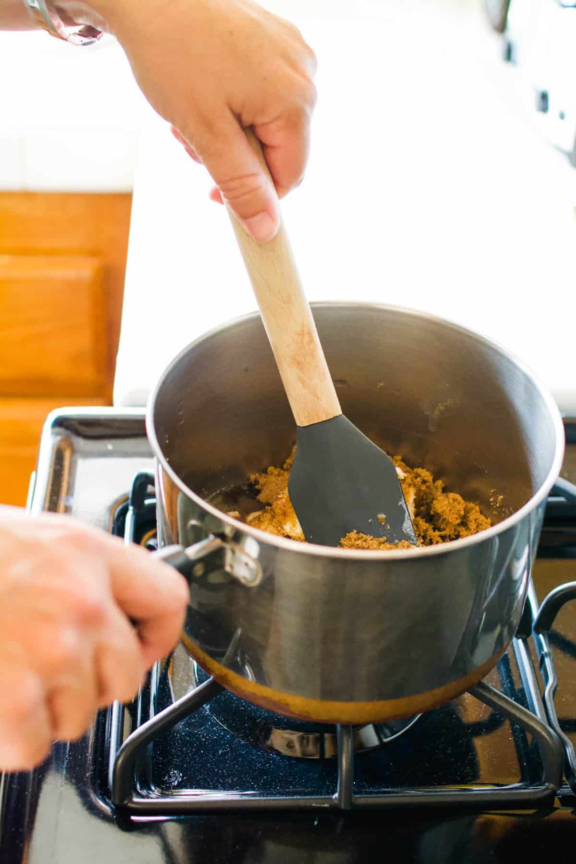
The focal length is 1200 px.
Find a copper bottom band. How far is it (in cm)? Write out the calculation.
Position in the image: (336, 707)
Edge pixels: (188, 652), (481, 678)
Size in the image = sqrt((481 - 188)^2 + (678 - 652)^2) = 294 px
True size ≈ 13.8 cm
Distance from the camera = focal length * true size / size in the image = 1200 * 13.8 / 294 = 56.3 cm
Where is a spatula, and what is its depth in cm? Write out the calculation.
Position in the image: (322, 434)
Edge pixels: (246, 129), (370, 534)
Size in the image = sqrt((370 - 246)^2 + (534 - 129)^2) = 424 px
True size ≈ 23.4 cm
Distance from the camera = focal length * true size / size in the image = 1200 * 23.4 / 424 = 66.2 cm
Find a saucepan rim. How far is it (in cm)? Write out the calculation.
Position in the image: (364, 553)
Edge pixels: (150, 439), (560, 456)
Size in the image = sqrt((560 - 150)^2 + (456 - 439)^2) = 410 px
True size ≈ 18.0 cm
Distance from the camera = focal length * true size / size in the image = 1200 * 18.0 / 410 = 52.7 cm
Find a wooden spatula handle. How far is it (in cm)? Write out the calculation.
Position in the image: (288, 320)
Edge pixels: (246, 131), (318, 422)
Size in the image = sqrt((318 - 246)^2 + (422 - 131)^2) = 300 px
True size ≈ 15.7 cm
Distance from the camera = focal length * true size / size in the image = 1200 * 15.7 / 300 = 62.8 cm
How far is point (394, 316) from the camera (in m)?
0.693
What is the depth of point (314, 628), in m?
0.527
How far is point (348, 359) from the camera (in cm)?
72.9
